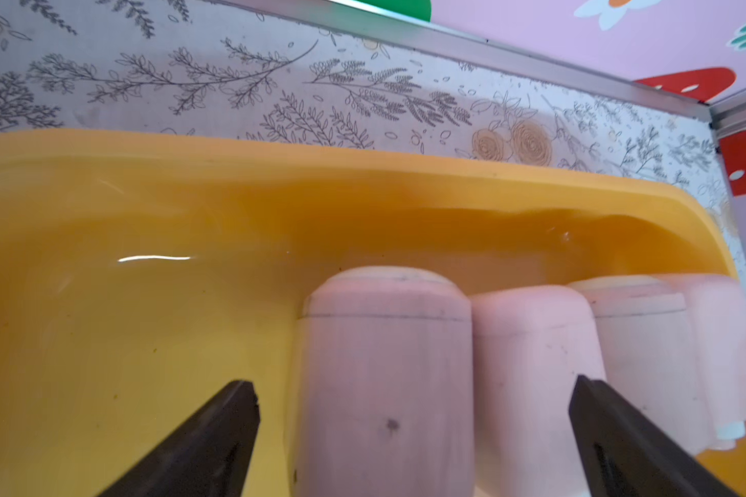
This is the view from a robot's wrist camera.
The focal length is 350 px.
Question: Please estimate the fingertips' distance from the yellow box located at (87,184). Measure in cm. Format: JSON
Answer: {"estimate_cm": 11.4}

